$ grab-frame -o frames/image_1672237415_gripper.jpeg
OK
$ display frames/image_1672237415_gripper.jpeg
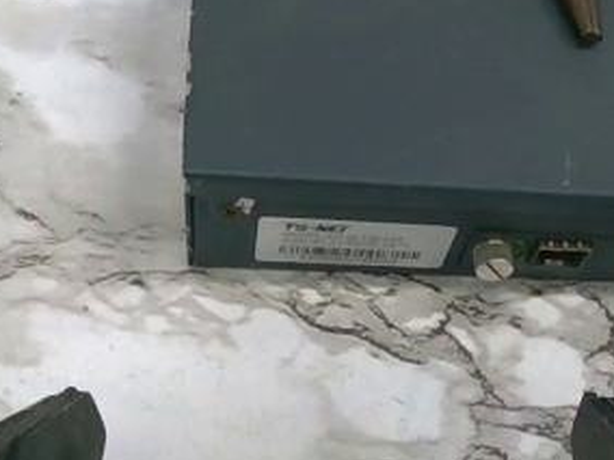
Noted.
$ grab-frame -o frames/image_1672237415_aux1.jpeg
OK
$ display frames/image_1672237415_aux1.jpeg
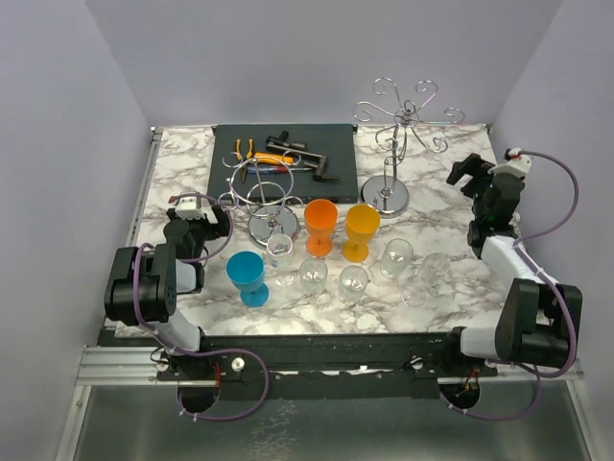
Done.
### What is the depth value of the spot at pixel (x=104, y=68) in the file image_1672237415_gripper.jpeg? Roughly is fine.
approx. 10 inches

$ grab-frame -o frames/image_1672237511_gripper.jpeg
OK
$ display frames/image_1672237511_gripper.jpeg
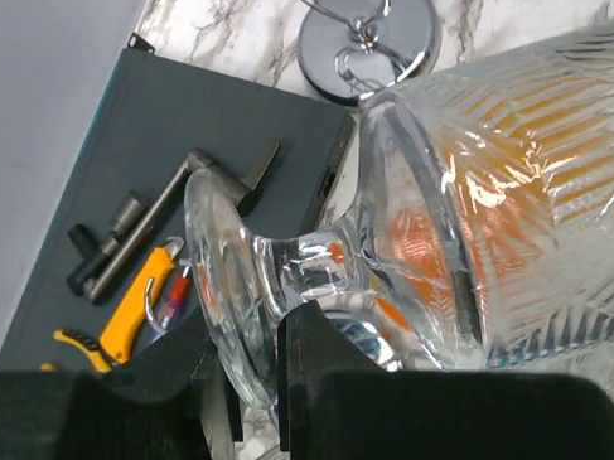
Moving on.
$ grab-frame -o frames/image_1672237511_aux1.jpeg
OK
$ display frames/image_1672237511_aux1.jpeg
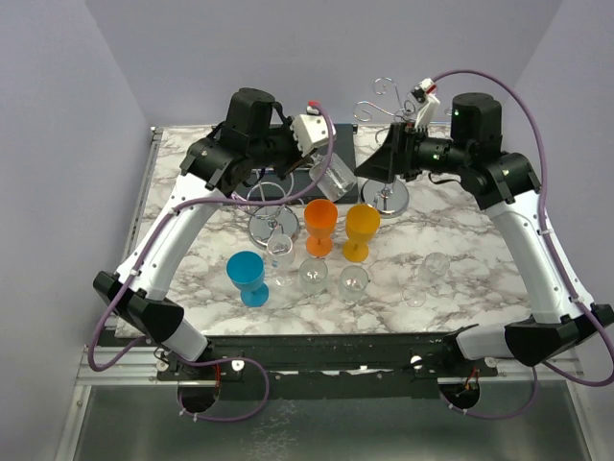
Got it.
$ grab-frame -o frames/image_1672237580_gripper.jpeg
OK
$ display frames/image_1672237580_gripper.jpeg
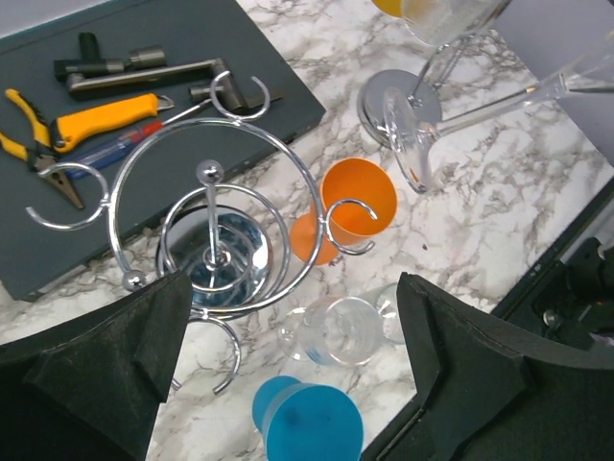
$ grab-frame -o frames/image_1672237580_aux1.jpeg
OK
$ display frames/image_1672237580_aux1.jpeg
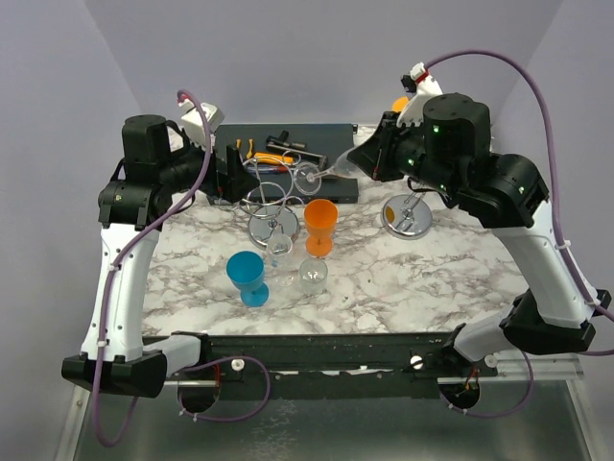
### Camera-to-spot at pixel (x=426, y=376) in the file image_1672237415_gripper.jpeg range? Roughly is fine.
approx. 9 inches

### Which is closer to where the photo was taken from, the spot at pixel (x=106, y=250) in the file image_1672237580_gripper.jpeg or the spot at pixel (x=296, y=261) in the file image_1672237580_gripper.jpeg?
the spot at pixel (x=106, y=250) in the file image_1672237580_gripper.jpeg

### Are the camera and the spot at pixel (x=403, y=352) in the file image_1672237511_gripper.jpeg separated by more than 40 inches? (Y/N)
N

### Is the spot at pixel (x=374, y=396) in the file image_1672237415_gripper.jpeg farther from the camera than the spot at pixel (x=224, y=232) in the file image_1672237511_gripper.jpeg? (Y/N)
Y

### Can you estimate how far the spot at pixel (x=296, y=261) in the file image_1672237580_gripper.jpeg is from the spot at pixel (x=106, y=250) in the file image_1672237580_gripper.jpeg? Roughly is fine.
approx. 9 inches

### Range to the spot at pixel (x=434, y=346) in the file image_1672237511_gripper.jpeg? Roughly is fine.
approx. 4 inches

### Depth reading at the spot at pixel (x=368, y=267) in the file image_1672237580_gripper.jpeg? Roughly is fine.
approx. 21 inches

